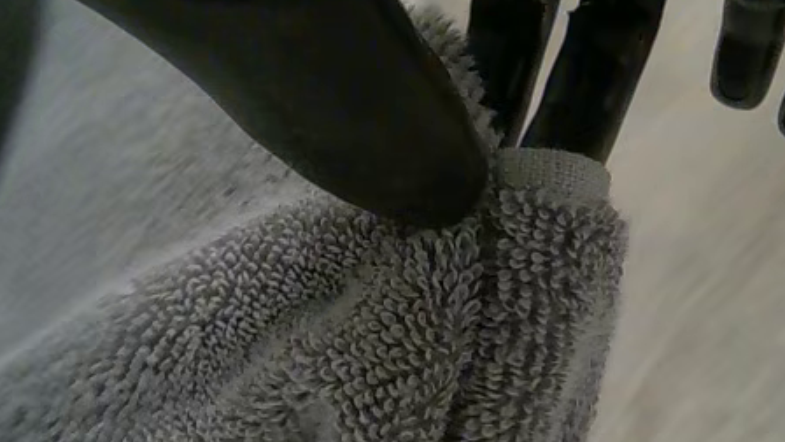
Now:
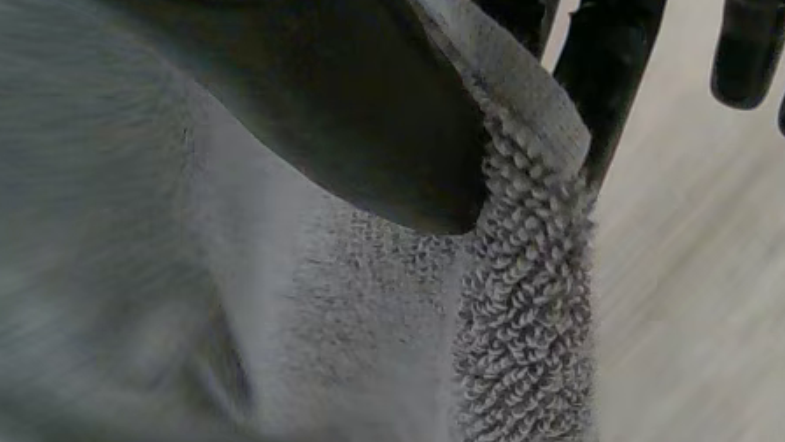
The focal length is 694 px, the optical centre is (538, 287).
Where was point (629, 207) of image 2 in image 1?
[726, 156]
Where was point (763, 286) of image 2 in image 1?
out of view
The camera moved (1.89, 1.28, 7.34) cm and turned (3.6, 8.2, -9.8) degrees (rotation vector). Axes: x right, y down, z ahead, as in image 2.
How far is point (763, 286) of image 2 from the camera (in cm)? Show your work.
Match in image 1: out of view, so can't triangulate
Depth ≈ 58.6 cm
